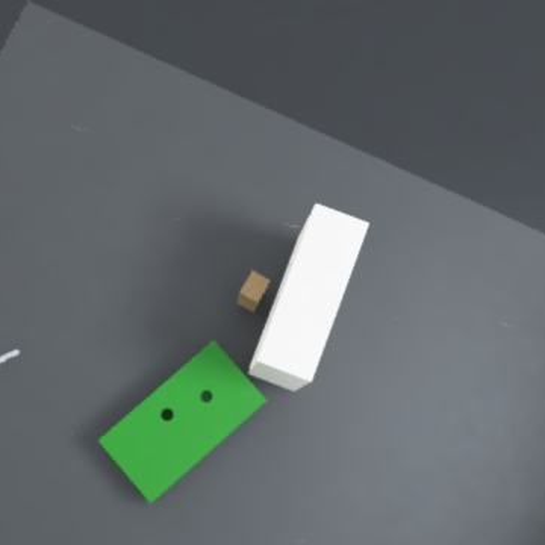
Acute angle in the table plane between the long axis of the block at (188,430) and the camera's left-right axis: 42°
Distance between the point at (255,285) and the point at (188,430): 18 centimeters
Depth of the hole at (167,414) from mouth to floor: 2 centimeters
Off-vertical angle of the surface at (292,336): 90°
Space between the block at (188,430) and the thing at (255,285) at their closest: 6 centimeters
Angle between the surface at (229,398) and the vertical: 90°
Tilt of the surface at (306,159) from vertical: 90°
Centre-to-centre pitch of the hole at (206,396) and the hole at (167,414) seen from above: 5 centimeters
